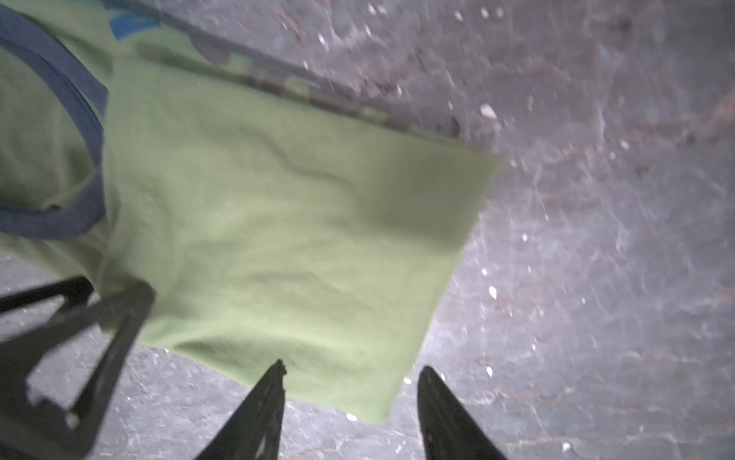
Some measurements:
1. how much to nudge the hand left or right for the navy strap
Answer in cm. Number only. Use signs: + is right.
-18.8
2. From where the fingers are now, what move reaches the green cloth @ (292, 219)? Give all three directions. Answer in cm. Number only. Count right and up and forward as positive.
-3.7, 2.7, 7.1
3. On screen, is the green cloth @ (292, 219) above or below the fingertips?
above
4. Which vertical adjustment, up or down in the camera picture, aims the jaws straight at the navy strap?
up
